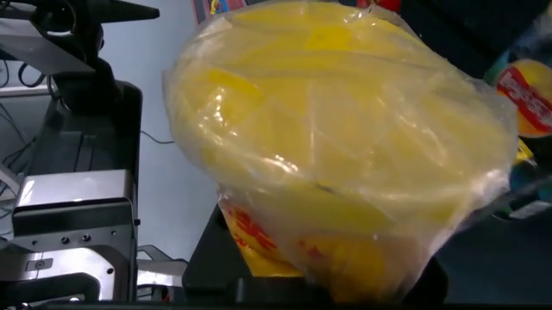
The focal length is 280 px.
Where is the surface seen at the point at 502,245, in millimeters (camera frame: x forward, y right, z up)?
(279, 227, -91)

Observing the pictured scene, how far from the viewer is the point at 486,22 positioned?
0.409 metres

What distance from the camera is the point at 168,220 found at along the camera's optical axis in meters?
1.136

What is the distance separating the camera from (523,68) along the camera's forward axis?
15.2cm

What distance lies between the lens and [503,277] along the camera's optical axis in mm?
258

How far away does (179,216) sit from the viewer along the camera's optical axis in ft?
3.767

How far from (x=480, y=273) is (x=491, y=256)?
2.5cm

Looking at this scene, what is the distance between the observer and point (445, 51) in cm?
45.5

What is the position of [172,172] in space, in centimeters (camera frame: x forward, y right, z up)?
(126.9, -45.7, -8.1)

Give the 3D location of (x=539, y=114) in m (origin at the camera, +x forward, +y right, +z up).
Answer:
(0.149, 0.141, 0.022)

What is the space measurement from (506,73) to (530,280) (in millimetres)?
217

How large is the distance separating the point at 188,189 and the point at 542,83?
47.65 inches

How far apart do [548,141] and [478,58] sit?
1.106 feet

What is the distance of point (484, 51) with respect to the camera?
41.3 cm

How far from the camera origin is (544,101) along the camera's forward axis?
0.475 feet

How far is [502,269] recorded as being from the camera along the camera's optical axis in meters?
0.263

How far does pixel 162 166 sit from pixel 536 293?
1.273m

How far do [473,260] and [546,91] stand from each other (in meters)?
0.185
